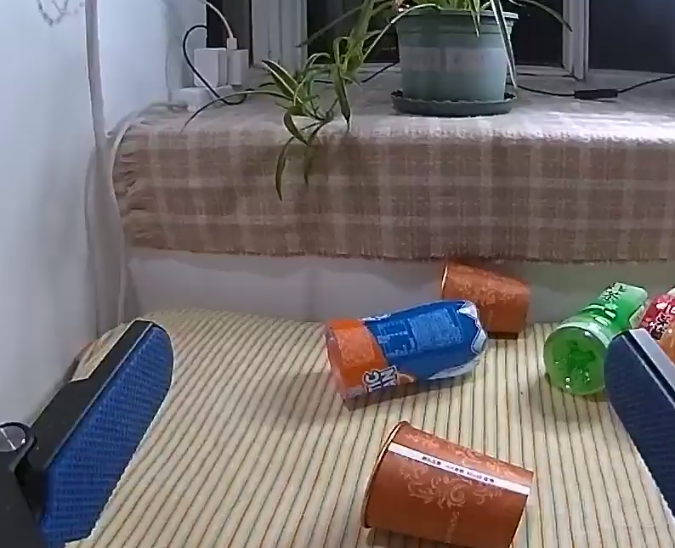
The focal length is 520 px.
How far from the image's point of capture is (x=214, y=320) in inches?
21.34

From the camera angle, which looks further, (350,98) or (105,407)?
(350,98)

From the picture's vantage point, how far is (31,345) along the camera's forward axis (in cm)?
43.8

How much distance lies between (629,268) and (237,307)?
418mm

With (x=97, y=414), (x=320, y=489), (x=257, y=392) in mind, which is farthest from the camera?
(x=257, y=392)

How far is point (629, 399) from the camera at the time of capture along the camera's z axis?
90 mm

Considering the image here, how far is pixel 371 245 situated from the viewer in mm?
513

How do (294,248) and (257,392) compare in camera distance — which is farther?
(294,248)

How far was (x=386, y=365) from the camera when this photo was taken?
39.4cm

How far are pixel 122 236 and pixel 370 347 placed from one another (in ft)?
1.065

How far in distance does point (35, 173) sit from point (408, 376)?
377mm

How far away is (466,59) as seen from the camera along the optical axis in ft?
1.672

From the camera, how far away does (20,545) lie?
0.051 meters

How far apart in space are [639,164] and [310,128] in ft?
1.038

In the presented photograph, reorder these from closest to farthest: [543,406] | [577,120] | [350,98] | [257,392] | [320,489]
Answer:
[320,489] → [543,406] → [257,392] → [577,120] → [350,98]

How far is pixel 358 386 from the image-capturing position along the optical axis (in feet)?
1.290

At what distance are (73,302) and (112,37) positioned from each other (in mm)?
291

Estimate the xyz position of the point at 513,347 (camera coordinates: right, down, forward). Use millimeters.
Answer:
(161, 71, 465)

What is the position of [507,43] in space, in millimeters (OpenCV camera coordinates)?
(190, -256, 526)

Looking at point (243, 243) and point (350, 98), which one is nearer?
point (243, 243)

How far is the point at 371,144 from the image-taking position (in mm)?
472

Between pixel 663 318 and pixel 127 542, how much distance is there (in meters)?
0.403

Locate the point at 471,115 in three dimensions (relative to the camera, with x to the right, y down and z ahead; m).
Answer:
(0.140, -0.164, 0.518)
